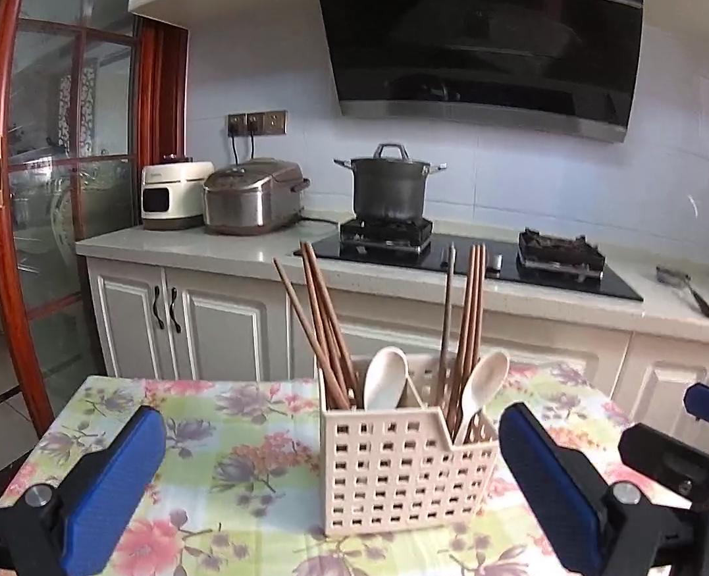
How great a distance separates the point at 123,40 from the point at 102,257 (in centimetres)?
93.3

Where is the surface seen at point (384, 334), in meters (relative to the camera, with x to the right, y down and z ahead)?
(0.064, 0.098, 0.856)

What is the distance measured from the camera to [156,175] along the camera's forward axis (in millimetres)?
1175

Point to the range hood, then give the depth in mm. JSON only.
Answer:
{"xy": [480, 21], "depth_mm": 882}

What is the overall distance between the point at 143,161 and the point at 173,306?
2.637ft

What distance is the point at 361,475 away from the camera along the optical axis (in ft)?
0.95

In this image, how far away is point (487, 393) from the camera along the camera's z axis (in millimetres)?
340

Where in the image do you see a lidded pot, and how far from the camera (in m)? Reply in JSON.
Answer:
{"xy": [391, 185], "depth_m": 0.977}

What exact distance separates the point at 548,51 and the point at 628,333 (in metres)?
0.76

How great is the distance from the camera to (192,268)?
952 mm

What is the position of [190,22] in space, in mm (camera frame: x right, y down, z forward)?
(-641, -1077, 1281)

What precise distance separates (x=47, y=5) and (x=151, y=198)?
34.04 inches

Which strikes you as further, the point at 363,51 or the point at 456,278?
the point at 363,51

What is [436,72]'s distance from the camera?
1034mm

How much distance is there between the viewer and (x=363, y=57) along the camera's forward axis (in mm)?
1060

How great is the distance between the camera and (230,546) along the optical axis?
0.960 ft

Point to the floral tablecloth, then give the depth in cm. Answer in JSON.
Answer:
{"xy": [230, 554], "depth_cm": 28.5}

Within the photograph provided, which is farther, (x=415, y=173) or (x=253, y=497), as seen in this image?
(x=415, y=173)

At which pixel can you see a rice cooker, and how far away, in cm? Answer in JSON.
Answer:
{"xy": [254, 195], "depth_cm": 110.8}

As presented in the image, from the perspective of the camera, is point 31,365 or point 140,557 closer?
point 140,557

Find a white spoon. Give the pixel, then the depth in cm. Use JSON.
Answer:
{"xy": [386, 380], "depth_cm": 33.8}

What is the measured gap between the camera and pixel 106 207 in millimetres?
1372

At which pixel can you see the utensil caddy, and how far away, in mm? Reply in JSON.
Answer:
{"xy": [401, 469], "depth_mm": 291}
